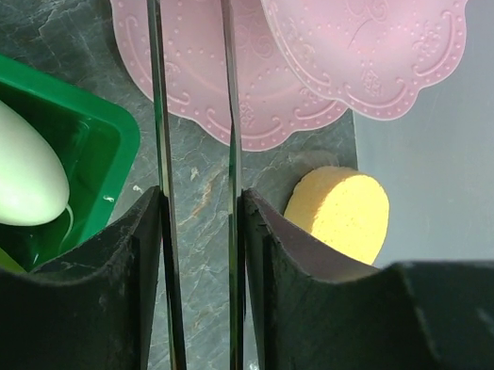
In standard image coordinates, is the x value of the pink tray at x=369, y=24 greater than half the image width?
yes
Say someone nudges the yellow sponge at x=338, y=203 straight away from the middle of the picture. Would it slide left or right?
right
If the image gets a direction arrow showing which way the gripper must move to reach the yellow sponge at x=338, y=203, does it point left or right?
right
